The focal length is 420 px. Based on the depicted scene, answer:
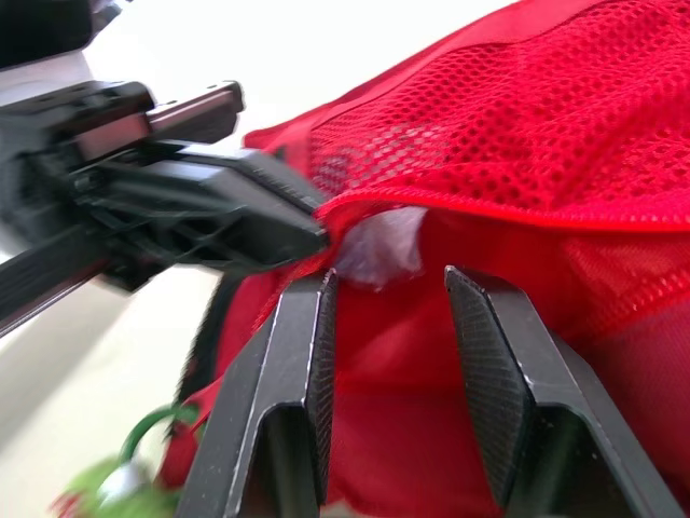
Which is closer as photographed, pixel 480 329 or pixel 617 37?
pixel 480 329

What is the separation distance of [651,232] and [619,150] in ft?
0.092

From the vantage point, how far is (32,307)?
0.115 metres

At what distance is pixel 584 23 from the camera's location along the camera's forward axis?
0.130m

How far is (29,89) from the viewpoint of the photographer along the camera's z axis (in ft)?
0.417

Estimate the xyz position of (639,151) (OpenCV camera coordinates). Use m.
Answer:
(0.065, -0.024, 0.092)

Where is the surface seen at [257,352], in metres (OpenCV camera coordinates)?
(-0.014, 0.014, 0.066)

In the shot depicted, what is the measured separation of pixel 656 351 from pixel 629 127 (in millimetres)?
53

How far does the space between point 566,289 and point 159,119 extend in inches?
5.04

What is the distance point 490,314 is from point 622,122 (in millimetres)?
62

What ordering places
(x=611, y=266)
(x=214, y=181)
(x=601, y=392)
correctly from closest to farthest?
(x=601, y=392) → (x=611, y=266) → (x=214, y=181)

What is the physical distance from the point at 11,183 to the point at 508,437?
14.0cm

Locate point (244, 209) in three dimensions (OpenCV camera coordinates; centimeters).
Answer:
(-2.4, -1.2, 9.8)

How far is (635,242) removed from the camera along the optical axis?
7.7cm

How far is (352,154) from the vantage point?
12.2cm

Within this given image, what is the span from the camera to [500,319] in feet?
0.227

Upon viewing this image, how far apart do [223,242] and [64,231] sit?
0.174 ft

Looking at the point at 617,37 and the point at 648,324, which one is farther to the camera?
the point at 617,37

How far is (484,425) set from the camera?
0.234 feet

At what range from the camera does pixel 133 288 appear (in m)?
0.135

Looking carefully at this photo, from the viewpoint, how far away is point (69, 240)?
0.120m

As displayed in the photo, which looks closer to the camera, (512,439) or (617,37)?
(512,439)

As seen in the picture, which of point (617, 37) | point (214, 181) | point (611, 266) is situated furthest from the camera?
point (617, 37)
